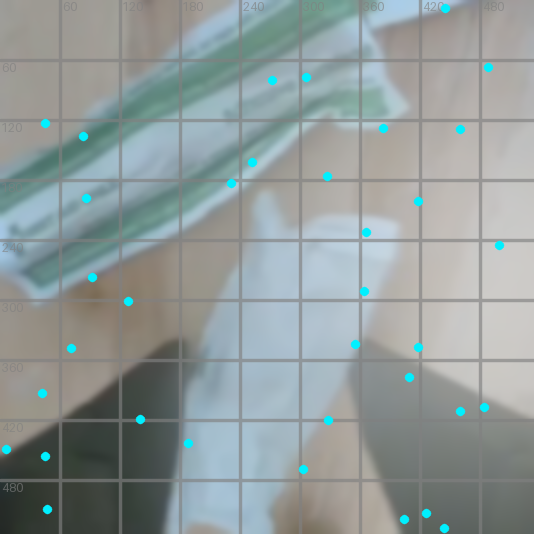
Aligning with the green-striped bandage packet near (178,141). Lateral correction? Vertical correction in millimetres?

left by 17 mm, then up by 48 mm

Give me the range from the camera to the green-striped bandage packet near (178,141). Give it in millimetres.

85 mm

